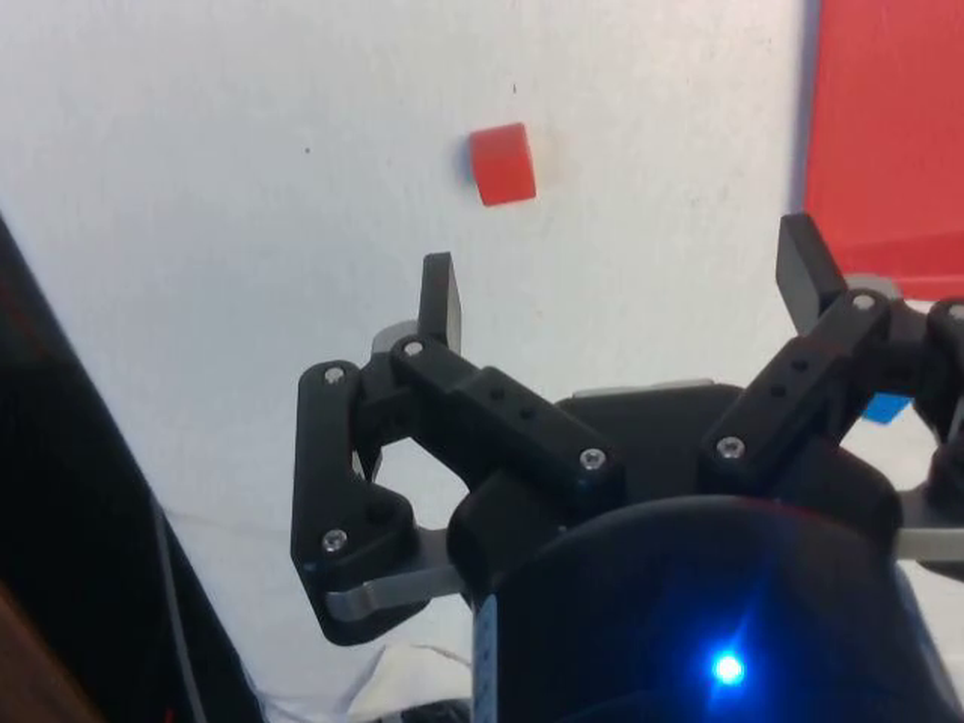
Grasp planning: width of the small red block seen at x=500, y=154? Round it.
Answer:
3 cm
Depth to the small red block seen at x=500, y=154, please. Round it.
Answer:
47 cm
